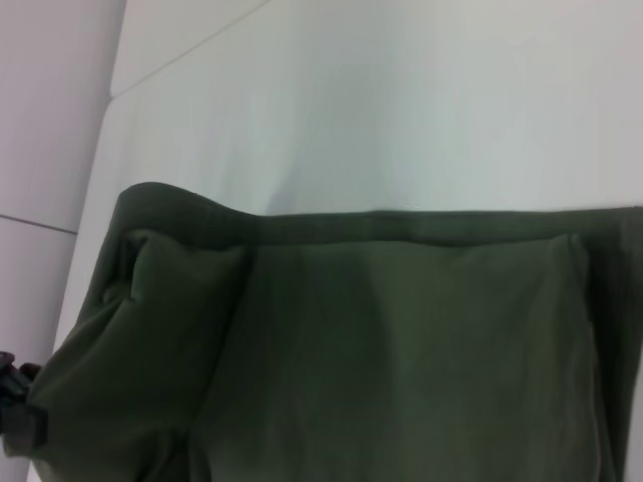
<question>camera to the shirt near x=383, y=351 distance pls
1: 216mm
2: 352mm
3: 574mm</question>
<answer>2</answer>
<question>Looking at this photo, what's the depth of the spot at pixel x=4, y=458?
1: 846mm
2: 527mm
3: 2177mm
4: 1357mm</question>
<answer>1</answer>
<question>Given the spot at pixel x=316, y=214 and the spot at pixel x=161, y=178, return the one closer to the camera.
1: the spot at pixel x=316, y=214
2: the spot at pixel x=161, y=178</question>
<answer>1</answer>
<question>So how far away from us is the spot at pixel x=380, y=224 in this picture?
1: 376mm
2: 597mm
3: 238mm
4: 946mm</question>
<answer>1</answer>
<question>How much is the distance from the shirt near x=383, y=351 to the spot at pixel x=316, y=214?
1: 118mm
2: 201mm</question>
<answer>1</answer>
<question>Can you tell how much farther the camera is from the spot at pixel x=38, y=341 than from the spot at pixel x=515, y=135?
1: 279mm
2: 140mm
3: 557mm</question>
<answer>3</answer>
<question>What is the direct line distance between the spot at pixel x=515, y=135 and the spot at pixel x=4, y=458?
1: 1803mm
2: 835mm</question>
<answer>2</answer>
